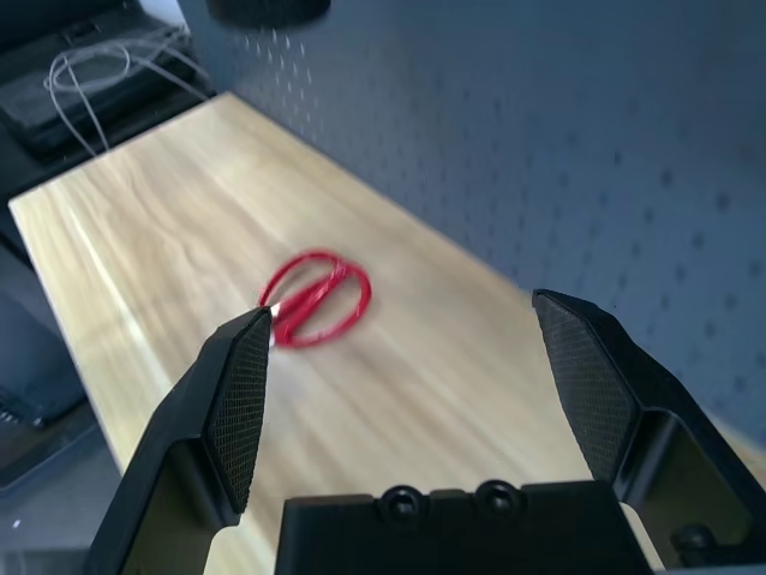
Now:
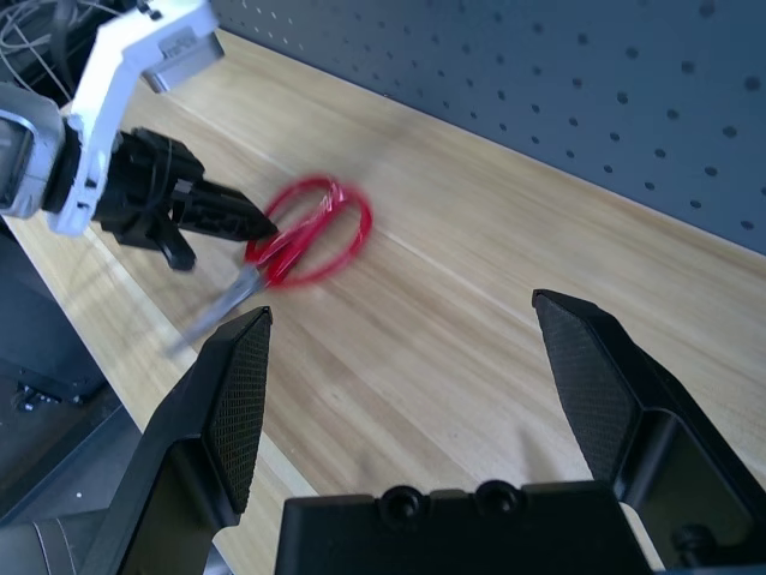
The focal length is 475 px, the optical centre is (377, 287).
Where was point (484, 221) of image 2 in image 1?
[463, 331]
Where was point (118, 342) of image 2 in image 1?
[116, 388]
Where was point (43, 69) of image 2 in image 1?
[86, 110]
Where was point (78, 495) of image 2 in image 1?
[16, 524]
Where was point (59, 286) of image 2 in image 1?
[69, 324]
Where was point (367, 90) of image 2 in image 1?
[379, 194]
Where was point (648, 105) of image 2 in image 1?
[607, 266]
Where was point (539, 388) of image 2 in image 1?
hidden
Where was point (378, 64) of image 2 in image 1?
[392, 177]
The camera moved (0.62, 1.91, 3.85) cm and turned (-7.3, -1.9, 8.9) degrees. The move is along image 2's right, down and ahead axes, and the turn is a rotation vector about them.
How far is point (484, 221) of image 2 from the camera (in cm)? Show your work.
Same point in image 1: (463, 331)
Lens distortion: small
Without the rotation = (463, 331) rotated by (7.3, 1.9, -8.9) degrees = (480, 256)
Disparity in y = 256 - 221 = 35 px
Pixels from centre = 256 - 287 = -31 px
Depth = (focal length × move down - pixels from centre × move ahead) / disparity = (475 × 1.91 - (-31) × 3.85) / 35 = (907.25 - (-119.35)) / 35 = 1026.6 / 35 = 29.3 cm
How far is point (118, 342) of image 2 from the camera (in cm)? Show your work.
Same point in image 1: (116, 388)
Lens distortion: small
Without the rotation = (116, 388) rotated by (7.3, 1.9, -8.9) degrees = (155, 361)
Disparity in x = 155 - 118 = 37 px
Pixels from centre = 155 - 377 = -222 px
Depth = (focal length × move right - pixels from centre × move ahead) / disparity = (475 × 0.62 - (-222) × 3.85) / 37 = (294.5 - (-854.7)) / 37 = 1149.2 / 37 = 31.1 cm
